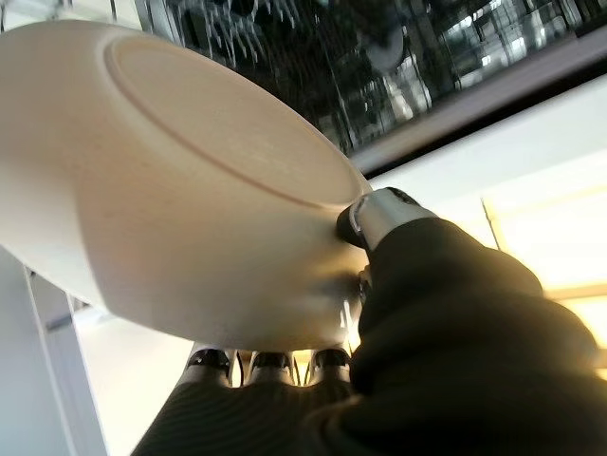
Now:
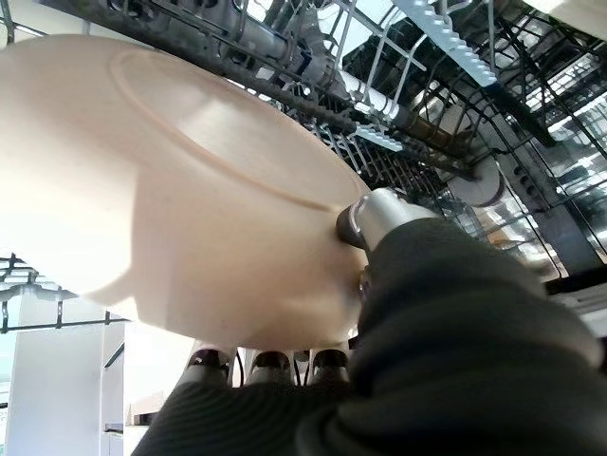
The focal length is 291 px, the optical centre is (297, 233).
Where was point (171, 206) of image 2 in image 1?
moved
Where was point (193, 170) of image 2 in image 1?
moved
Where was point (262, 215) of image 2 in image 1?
moved
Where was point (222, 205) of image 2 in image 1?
moved
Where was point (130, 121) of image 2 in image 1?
moved
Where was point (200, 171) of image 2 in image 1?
moved
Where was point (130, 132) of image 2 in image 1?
moved
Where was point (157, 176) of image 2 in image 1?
moved
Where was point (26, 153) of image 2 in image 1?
out of view
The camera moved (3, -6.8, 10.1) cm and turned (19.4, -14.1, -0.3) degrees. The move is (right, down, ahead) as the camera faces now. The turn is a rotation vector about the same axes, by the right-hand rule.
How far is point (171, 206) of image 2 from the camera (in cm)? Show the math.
Match in image 1: it moved, so can't triangulate
Depth by eye ≈ 8.1 cm
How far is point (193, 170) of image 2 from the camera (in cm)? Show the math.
Match in image 1: it moved, so can't triangulate
Depth by eye ≈ 8.6 cm
